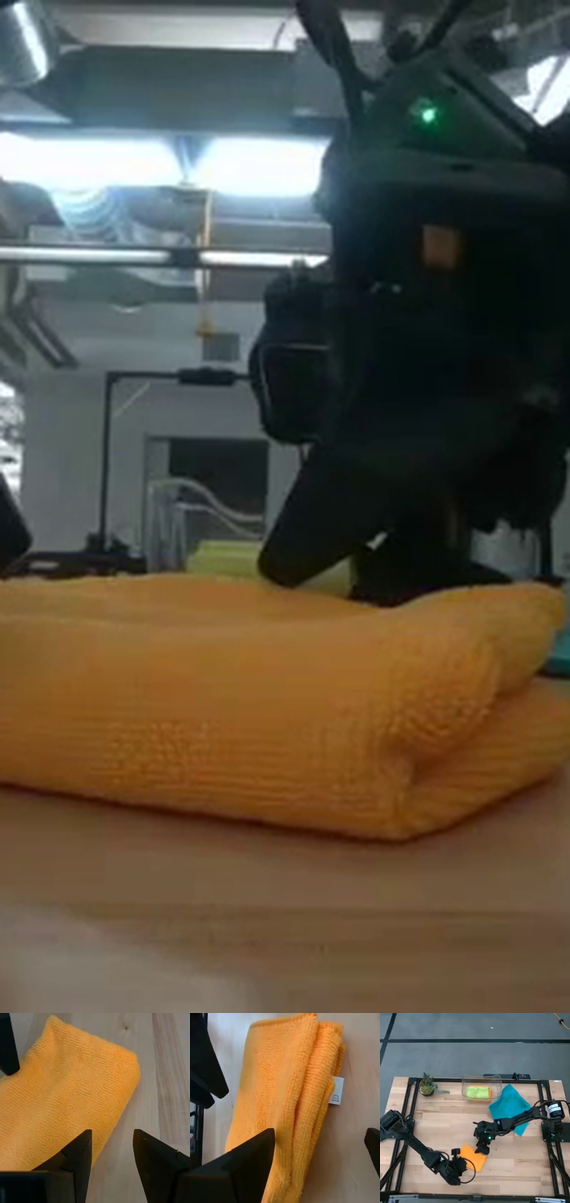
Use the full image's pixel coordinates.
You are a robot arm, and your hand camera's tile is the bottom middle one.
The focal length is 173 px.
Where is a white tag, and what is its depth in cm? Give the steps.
Position in the image: (336, 1097)
Opposite edges: (334, 1104), (339, 1077)
Span in the image = √((339 − 334)² + (1104 − 1077)²) = 27 px
Real span ≈ 1.9 cm
Depth = focal length × real span / span in the image = 173 × 1.9 / 27 = 12.2 cm
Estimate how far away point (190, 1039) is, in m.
0.132
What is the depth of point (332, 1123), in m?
0.117
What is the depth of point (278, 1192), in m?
0.110
